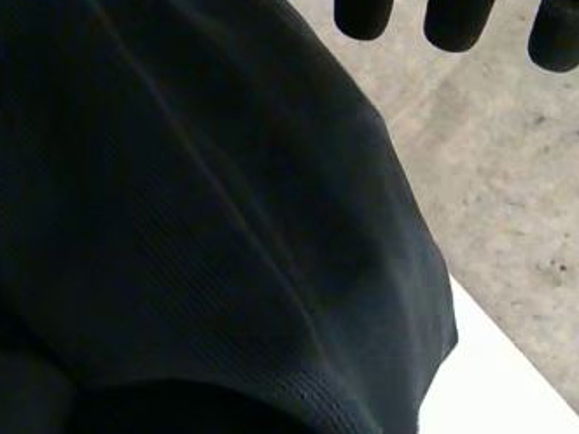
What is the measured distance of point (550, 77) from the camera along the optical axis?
0.646m

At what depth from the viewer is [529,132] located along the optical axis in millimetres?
650

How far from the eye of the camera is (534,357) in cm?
63.5

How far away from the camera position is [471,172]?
66.7 centimetres

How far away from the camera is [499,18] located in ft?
2.183

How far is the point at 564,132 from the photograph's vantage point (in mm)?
639

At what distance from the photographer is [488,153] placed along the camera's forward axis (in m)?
0.663

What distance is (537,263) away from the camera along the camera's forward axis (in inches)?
25.21

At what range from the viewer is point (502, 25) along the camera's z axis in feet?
2.177
